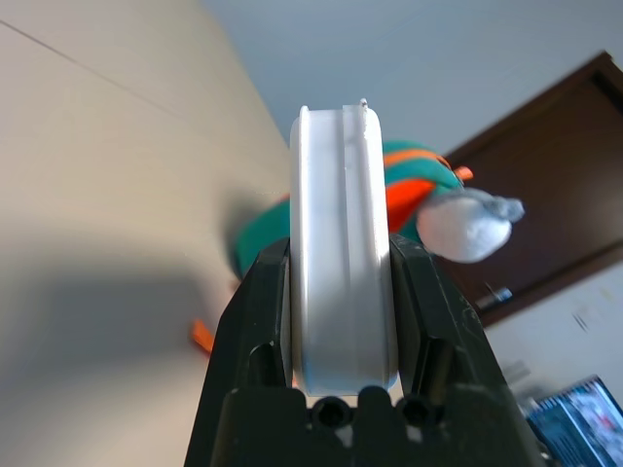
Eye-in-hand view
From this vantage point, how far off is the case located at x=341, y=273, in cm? Around 10.9 cm.
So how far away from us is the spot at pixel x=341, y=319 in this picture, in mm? It's about 106 mm away.
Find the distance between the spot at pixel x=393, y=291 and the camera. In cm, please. It's roughly 10.7 cm from the lens.
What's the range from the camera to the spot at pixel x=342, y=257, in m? That's 0.110 m.
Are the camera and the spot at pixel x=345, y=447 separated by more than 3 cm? Yes
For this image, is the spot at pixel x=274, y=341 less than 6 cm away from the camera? No
